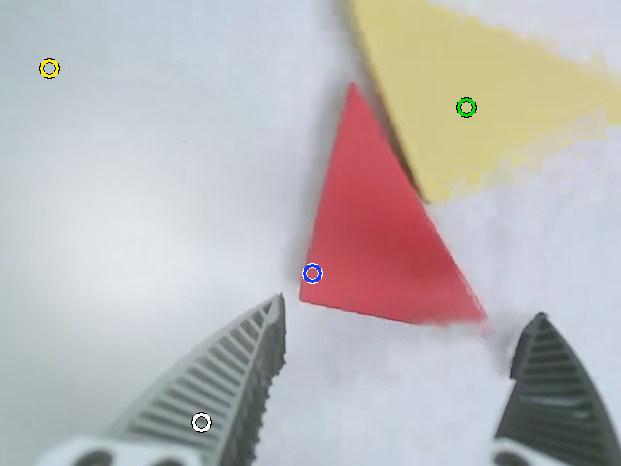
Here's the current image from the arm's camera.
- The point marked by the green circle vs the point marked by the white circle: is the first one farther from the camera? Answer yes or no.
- yes
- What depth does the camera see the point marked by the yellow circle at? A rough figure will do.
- about 0.12 m
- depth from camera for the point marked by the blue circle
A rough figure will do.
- about 0.13 m
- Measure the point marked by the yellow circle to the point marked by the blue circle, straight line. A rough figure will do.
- about 0.09 m
